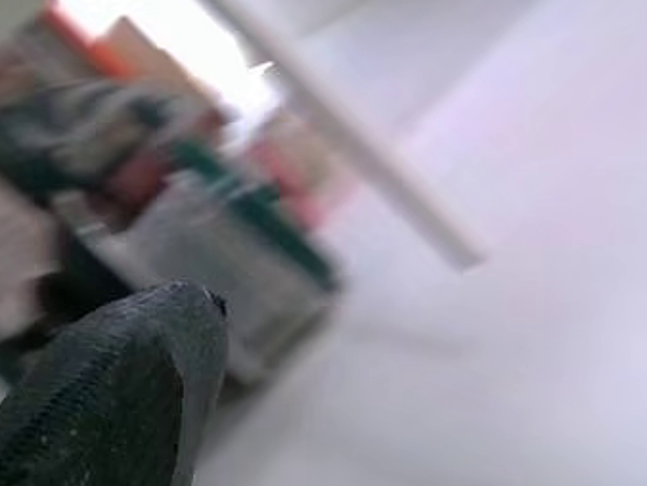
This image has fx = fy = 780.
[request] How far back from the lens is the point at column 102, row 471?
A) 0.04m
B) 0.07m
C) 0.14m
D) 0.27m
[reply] B)
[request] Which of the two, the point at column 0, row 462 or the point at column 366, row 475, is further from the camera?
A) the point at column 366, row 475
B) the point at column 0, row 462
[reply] A)
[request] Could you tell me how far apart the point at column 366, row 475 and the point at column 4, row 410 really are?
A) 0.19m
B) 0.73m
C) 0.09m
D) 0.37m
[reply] B)
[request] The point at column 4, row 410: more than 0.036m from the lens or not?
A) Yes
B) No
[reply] A)
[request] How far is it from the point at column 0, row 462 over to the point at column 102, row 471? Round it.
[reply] 0.01m
